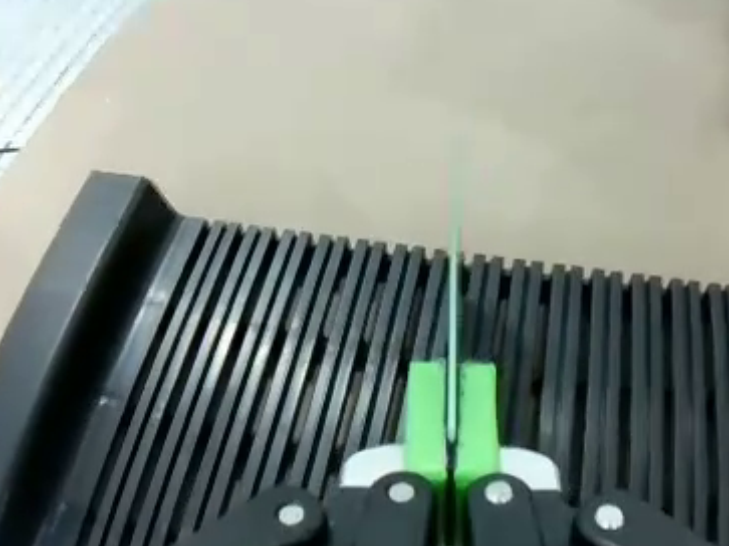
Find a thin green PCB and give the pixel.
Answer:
(454,286)

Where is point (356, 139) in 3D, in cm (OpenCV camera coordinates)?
(-0.5, -6.7, 35.9)

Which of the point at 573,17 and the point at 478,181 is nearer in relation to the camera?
the point at 478,181

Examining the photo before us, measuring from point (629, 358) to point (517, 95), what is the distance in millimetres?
171

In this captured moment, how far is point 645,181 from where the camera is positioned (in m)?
0.324

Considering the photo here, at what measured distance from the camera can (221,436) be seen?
0.816 ft

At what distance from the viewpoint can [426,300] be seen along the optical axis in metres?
0.273

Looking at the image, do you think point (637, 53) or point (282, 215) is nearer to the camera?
point (282, 215)

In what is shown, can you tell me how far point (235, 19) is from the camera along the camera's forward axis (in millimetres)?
434

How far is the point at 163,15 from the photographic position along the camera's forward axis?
17.59 inches

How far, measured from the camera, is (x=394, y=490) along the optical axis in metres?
0.126

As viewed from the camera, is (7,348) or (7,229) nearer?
(7,348)

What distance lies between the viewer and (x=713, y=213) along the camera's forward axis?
12.19 inches

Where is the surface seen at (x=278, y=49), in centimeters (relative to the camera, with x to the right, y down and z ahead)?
(-5.3, -13.1, 41.0)

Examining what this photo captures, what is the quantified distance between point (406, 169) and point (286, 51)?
0.122m

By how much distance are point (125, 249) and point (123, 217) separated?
0.013 metres

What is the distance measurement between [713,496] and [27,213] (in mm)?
343

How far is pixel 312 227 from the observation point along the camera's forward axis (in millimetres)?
328

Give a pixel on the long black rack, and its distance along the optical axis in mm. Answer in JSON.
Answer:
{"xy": [262, 356], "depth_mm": 266}
